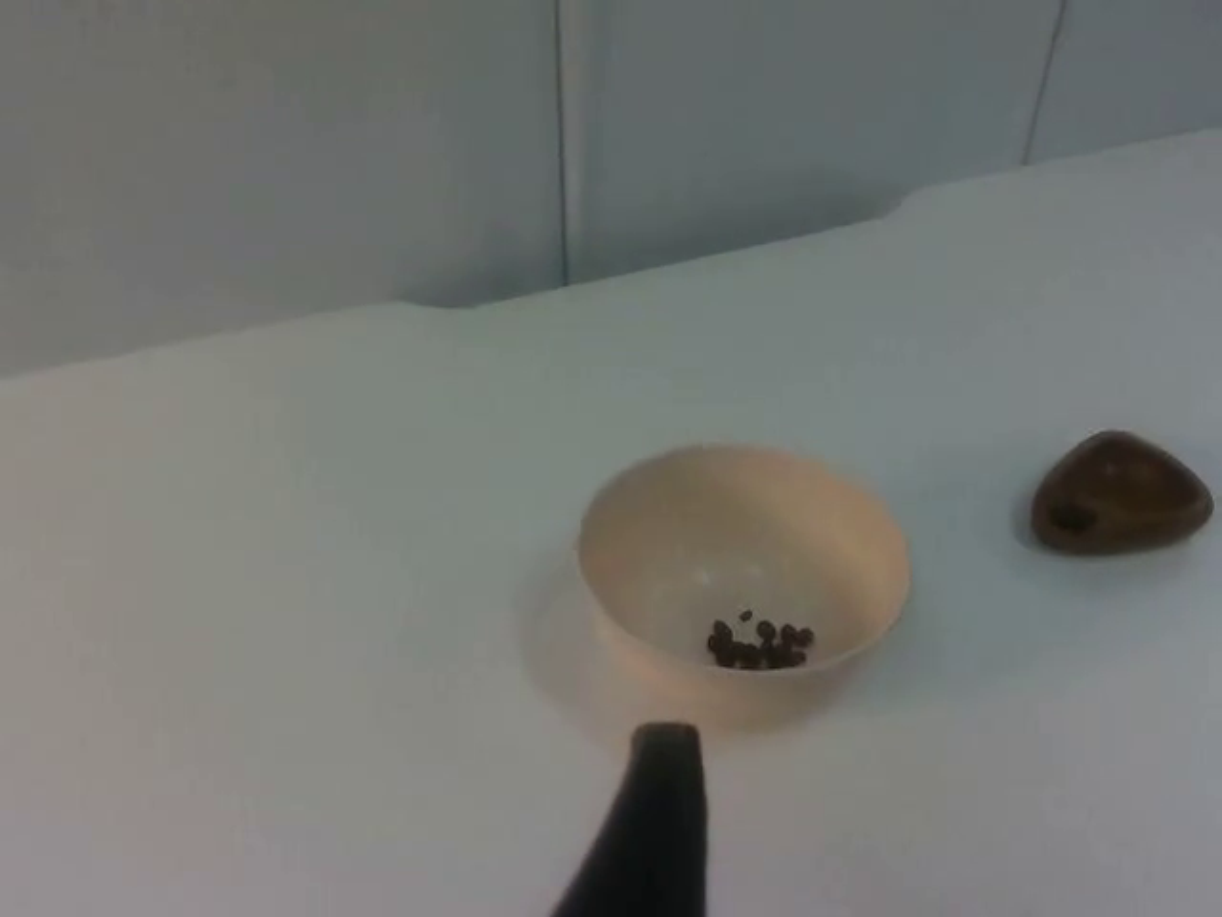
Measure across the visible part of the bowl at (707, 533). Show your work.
Actual size ≈ 14.2 cm
Edges: (584, 575), (906, 555)
Size in pixels = sqrt((906 - 584)^2 + (575 - 555)^2) = 323 px
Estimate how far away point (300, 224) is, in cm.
72.8
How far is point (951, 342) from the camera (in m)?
0.765
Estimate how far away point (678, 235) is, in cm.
85.9
